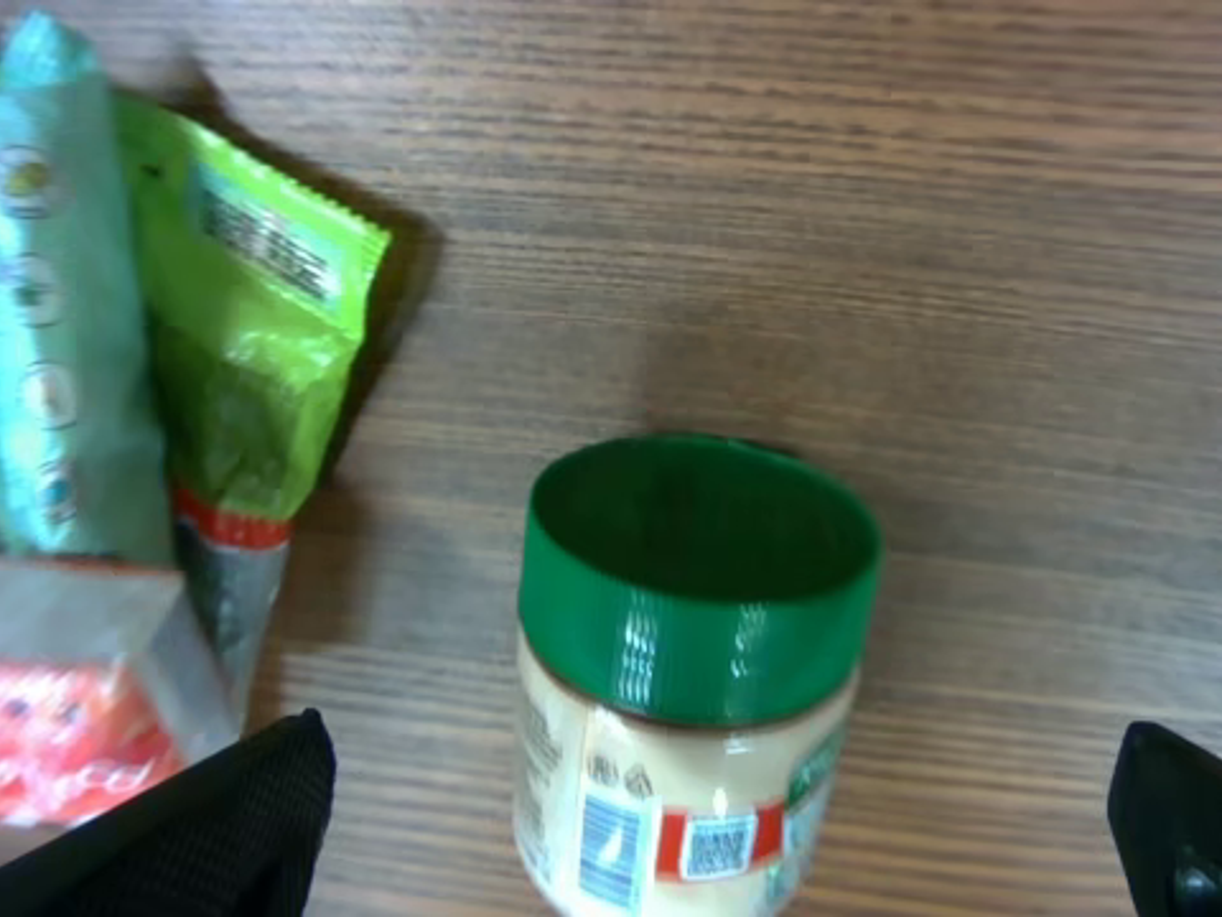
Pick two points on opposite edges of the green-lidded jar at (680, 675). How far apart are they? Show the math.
Physical size ≈ 5.9 cm
Opposite edges: (521, 672), (857, 680)
Apparent size = sqrt((857 - 521)^2 + (680 - 672)^2) = 336 px
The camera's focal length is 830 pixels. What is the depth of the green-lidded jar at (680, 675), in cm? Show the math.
Distance = focal length * physical size / apparent size = 830 * 5.9 / 336 = 14.6 cm
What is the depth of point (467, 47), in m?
0.16
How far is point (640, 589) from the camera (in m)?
0.13
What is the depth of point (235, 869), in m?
0.08
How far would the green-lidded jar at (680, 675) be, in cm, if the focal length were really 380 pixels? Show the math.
Distance = focal length * physical size / apparent size = 380 * 5.9 / 336 = 6.7 cm
